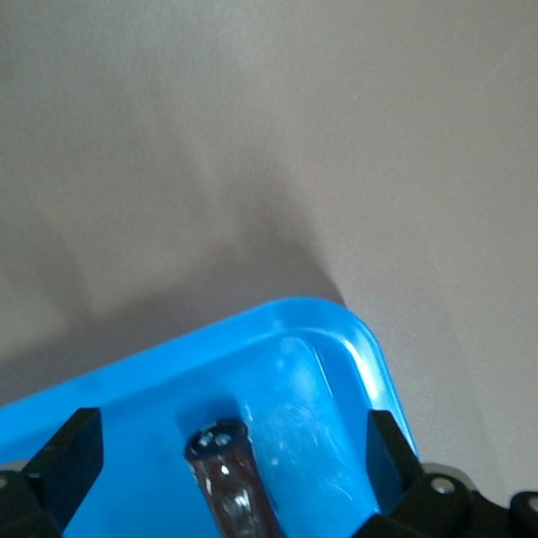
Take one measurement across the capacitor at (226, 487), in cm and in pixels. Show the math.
Real span ≈ 2.4 cm
Endpoints: (204, 495), (259, 476)
Span in pixels = √((259 - 204)² + (495 - 476)²) = 58 px
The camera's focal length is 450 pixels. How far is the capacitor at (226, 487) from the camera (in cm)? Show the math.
Distance from the camera = focal length × real span / span in pixels = 450 × 2.4 / 58 = 18.6 cm
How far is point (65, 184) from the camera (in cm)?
19.2
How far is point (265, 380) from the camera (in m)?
0.211
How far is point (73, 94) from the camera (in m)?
0.186
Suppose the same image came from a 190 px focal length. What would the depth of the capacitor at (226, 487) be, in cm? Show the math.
Distance from the camera = focal length × real span / span in pixels = 190 × 2.4 / 58 = 7.9 cm
